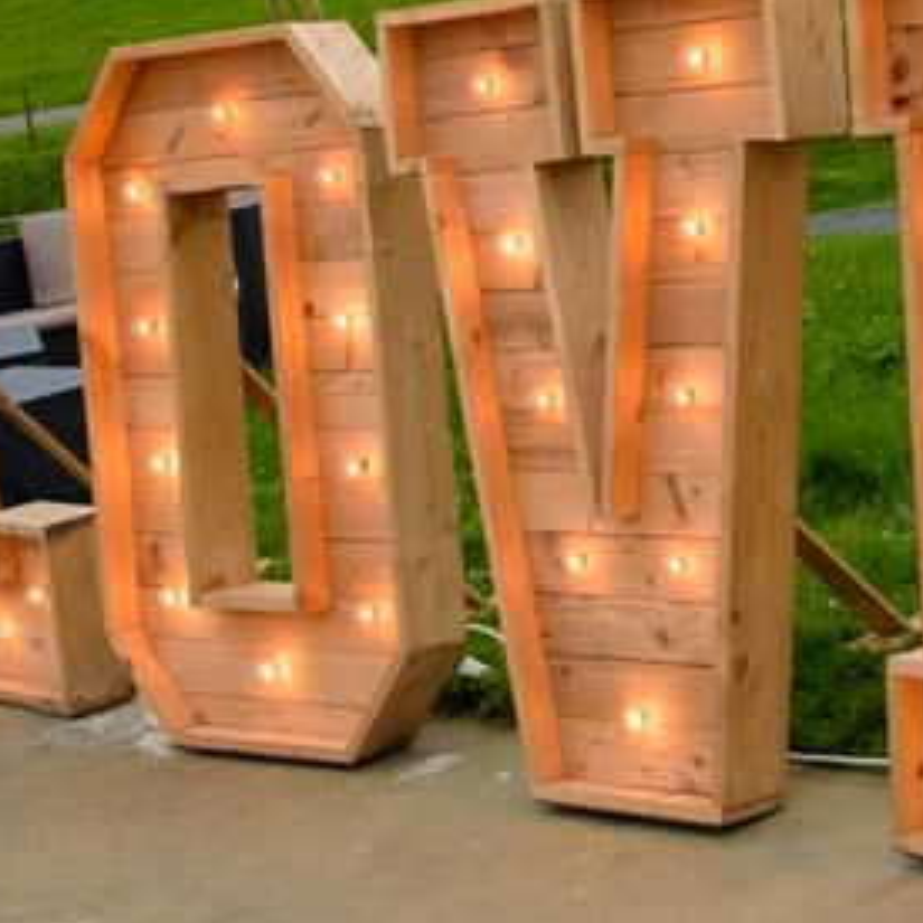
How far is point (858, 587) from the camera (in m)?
6.11
